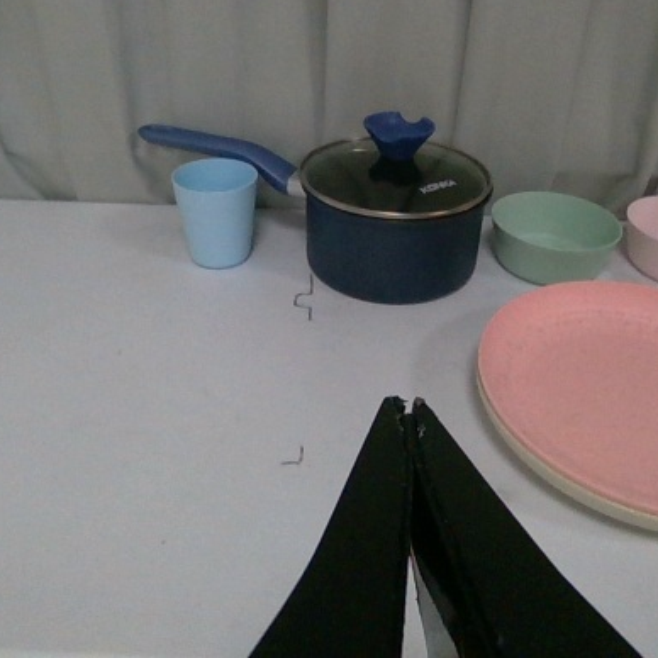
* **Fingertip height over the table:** 26 cm
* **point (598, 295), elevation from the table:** 3 cm
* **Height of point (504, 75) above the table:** 16 cm
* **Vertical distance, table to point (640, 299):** 3 cm
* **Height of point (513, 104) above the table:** 13 cm
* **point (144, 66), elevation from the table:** 16 cm
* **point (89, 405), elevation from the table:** 0 cm
